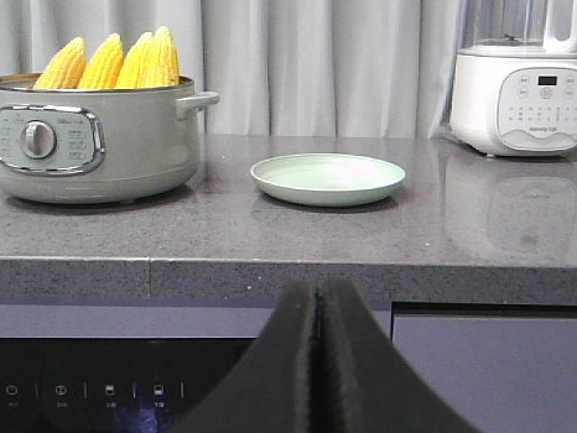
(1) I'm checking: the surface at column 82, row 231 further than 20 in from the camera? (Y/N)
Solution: Y
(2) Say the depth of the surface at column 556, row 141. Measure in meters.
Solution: 0.958 m or so.
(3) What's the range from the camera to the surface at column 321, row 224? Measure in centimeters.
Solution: 66.7 cm from the camera.
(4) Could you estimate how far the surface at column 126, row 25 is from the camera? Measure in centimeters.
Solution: Maybe 113.4 cm.
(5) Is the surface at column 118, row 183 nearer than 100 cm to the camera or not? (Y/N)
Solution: Y
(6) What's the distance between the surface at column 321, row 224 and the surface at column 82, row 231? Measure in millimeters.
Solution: About 246 mm, straight-line.
